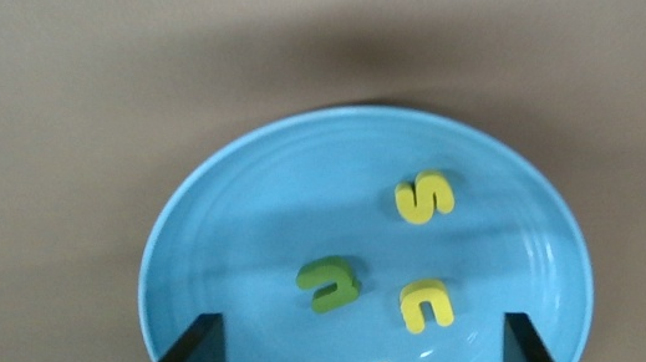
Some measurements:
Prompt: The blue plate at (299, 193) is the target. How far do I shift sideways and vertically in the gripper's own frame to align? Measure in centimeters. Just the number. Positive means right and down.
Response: -3.2, -3.6

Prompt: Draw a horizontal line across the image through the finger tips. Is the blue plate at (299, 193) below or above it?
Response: above

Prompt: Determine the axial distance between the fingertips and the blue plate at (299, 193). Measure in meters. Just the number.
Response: 0.050

